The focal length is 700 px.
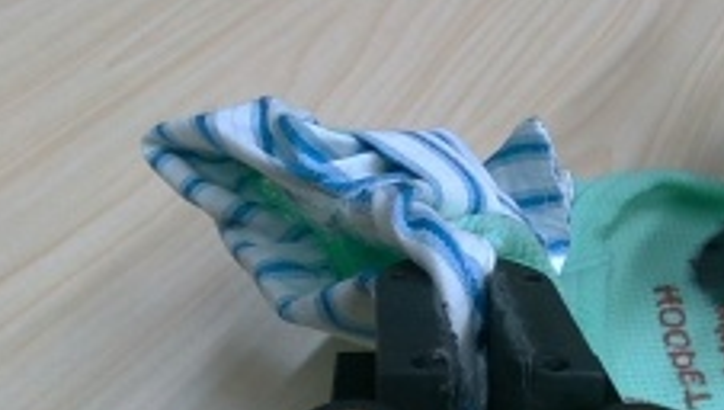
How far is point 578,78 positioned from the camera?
1.033 feet

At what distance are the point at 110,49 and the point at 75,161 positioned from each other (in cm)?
6.5

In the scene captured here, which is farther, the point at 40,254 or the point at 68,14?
the point at 68,14

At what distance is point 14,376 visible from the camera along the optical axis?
207mm

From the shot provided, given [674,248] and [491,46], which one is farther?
[491,46]

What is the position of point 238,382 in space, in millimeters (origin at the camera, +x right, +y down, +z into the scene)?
(-37, 54, 209)

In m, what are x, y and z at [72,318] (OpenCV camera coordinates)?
(-0.091, 0.036, 0.220)

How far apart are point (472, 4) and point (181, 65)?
0.464 ft

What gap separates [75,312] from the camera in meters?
0.22

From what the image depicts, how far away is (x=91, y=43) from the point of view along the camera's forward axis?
1.002ft

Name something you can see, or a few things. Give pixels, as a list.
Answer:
- striped cloth (360, 203)

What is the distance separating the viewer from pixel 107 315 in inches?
8.72

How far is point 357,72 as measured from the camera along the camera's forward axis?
0.31 meters

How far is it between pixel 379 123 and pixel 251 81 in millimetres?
57

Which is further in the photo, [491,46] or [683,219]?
[491,46]

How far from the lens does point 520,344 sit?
0.08 m

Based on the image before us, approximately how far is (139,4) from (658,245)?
0.24 meters

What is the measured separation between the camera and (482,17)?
0.34 metres
